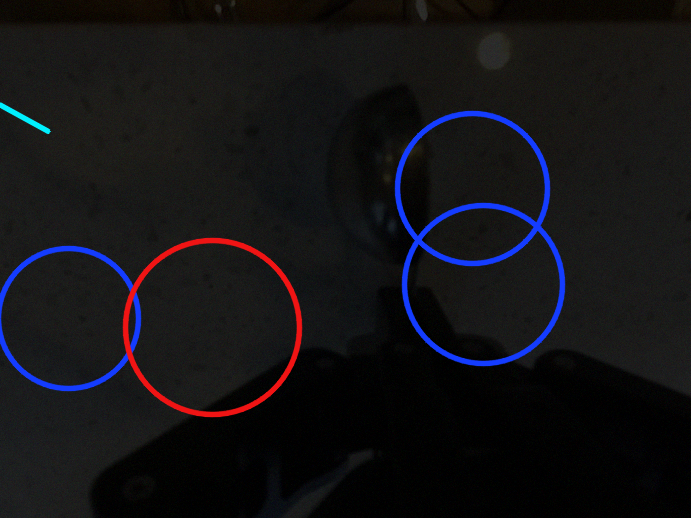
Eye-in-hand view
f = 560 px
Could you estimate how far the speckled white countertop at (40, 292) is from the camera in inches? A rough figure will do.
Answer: 6 in
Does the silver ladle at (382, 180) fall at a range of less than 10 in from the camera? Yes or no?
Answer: Yes
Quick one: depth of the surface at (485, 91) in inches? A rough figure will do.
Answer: 6 in
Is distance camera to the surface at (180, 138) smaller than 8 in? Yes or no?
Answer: Yes
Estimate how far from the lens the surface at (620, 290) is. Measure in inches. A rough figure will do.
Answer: 8 in
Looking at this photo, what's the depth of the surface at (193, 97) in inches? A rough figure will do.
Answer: 5 in
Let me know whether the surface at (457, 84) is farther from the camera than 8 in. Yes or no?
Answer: No
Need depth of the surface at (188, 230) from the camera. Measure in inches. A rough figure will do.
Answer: 6 in
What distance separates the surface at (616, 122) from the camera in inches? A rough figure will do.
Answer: 7 in
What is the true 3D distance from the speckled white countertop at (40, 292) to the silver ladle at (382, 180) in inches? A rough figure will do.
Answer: 4 in
